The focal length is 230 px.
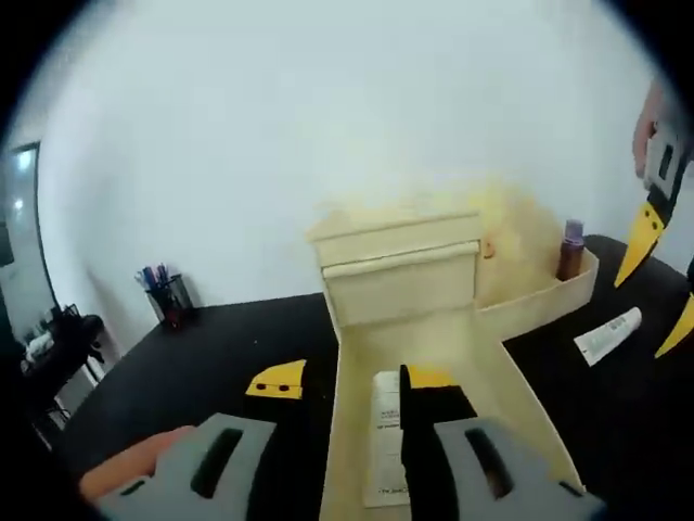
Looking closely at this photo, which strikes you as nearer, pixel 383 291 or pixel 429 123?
pixel 383 291

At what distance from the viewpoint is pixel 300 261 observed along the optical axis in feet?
1.332

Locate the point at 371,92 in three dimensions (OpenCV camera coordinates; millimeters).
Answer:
(32, -271, 298)

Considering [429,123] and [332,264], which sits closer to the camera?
[332,264]

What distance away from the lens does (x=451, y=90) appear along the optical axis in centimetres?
28.6

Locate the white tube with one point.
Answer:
(607, 334)

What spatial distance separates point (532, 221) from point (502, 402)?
29.8cm

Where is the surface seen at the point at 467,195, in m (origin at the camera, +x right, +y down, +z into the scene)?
(0.167, -0.093, 0.290)

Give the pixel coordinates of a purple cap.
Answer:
[573,230]

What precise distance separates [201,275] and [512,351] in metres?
0.555

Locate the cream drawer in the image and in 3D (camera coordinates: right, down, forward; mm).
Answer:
(521, 380), at (110, 77, 103)

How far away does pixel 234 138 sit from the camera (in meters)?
0.328

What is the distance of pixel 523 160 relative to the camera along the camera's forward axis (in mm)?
319

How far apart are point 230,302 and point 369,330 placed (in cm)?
37.2

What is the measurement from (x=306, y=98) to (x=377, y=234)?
11.75 inches

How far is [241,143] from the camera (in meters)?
0.332

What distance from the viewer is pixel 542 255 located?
0.244 metres

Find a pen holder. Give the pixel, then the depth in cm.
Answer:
(165, 295), 35.2 cm

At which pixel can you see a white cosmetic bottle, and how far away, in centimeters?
[385, 434], 12.8 centimeters

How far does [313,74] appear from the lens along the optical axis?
0.941ft

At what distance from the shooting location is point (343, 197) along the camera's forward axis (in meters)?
0.363

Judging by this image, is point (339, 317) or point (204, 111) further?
point (204, 111)
